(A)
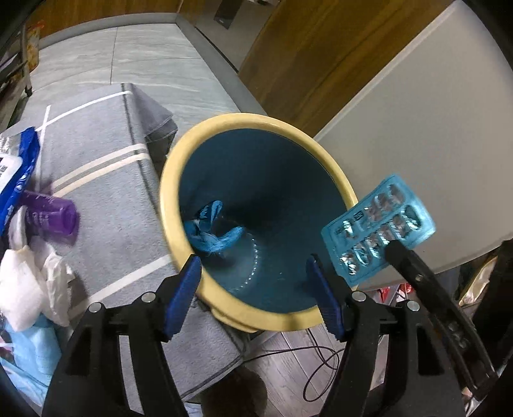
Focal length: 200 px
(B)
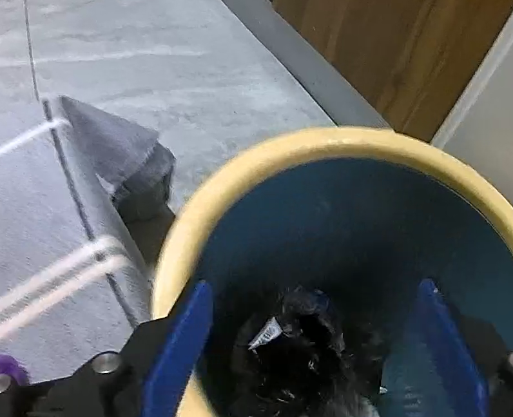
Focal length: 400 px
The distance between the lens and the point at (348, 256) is 14 inches.
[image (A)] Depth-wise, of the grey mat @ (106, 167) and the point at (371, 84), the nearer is the grey mat @ (106, 167).
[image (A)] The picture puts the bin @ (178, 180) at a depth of 6 inches.
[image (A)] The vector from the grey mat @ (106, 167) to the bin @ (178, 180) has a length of 3 inches.
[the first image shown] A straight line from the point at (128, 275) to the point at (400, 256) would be 8 inches long.
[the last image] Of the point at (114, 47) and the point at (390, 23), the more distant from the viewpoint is the point at (114, 47).
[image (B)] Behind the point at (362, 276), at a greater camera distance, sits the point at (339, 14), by 5 inches.
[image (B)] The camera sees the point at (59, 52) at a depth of 27 inches.
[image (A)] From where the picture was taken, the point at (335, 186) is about 10 inches away.
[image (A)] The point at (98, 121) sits 6 inches from the camera.
